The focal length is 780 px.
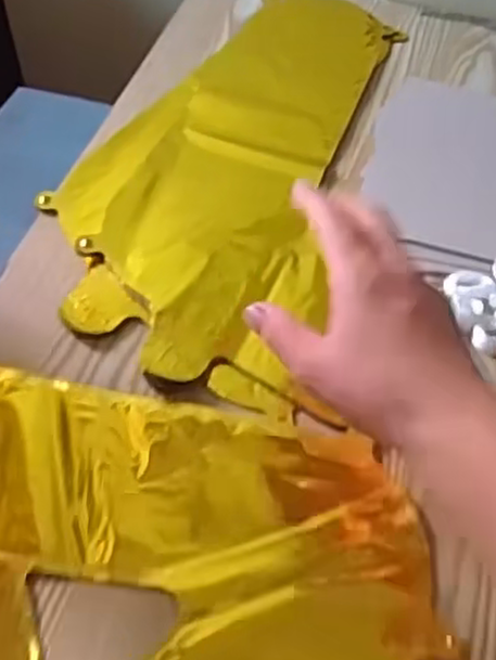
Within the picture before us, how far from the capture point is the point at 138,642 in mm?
387

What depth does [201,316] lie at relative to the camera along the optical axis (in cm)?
48.3

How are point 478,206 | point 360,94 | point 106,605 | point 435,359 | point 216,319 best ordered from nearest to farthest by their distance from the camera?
1. point 435,359
2. point 106,605
3. point 216,319
4. point 478,206
5. point 360,94

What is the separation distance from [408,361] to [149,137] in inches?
13.02

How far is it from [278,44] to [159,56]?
0.104 metres

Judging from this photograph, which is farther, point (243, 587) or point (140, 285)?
point (140, 285)

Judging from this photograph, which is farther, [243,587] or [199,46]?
[199,46]

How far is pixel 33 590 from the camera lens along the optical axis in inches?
15.76

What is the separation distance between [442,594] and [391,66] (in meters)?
0.430

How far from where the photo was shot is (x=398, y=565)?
0.409 m

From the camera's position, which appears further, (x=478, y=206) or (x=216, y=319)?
(x=478, y=206)

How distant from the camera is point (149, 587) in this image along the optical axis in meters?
0.402

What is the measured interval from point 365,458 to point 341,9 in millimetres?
446

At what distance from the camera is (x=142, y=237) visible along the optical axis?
52.4 cm

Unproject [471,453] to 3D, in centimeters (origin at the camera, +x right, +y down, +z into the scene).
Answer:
(8.7, 4.7, 31.6)

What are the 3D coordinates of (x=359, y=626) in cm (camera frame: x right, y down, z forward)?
(5.3, 13.9, 39.5)

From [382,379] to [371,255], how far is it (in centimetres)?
6.4

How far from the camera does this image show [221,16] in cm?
69.0

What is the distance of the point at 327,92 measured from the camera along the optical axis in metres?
0.622

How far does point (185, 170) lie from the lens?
1.852 ft

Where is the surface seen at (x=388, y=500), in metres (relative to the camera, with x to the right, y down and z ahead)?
(0.074, 0.089, 0.435)

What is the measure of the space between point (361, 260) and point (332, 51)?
0.352 meters

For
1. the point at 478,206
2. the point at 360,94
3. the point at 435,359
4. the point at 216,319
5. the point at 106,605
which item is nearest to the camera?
the point at 435,359
